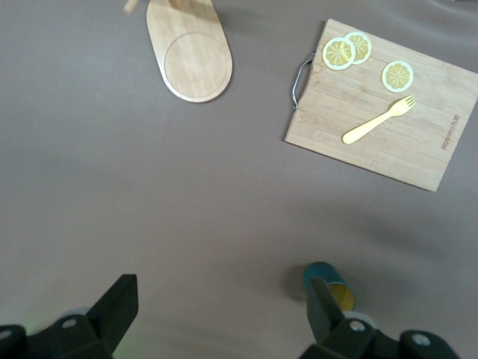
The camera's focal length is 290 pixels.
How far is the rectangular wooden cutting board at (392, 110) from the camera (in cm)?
58.9
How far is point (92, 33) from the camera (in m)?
0.547
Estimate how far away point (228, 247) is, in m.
0.616
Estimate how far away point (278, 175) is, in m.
0.594
